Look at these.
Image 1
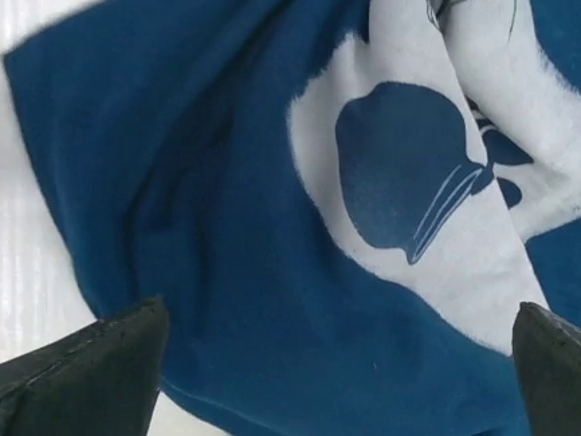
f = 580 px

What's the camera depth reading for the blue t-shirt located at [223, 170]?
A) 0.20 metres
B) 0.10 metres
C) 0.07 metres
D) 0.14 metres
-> A
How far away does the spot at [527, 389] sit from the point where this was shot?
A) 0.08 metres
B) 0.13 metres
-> B
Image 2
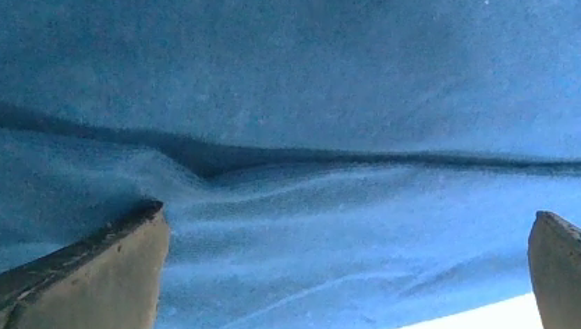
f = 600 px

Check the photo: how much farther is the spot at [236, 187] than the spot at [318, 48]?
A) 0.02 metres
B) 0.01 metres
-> A
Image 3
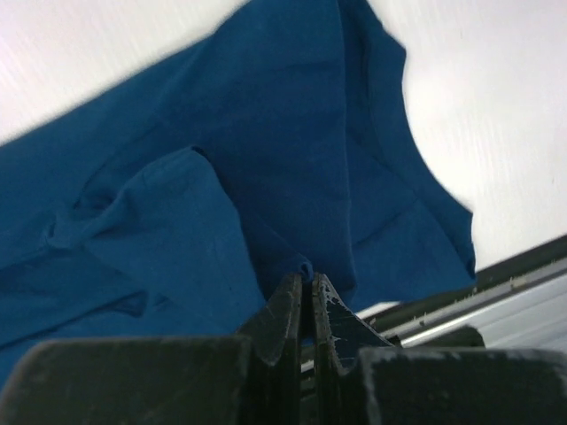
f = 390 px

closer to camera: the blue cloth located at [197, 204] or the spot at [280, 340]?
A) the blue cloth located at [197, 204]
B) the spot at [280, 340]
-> B
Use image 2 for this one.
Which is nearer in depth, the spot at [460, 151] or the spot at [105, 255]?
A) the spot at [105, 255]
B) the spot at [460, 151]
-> A
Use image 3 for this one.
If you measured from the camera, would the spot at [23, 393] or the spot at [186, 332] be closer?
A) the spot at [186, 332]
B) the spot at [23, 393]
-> B
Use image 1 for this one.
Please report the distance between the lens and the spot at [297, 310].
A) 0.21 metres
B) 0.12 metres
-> A
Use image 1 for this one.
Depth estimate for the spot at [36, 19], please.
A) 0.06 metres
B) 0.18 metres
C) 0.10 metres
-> B
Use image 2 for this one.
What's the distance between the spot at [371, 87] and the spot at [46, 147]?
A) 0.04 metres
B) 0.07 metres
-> B
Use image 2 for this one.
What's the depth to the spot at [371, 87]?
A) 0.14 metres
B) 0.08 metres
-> A
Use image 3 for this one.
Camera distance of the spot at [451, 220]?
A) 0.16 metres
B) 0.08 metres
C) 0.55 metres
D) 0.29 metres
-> D
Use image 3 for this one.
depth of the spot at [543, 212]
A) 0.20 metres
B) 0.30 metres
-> B
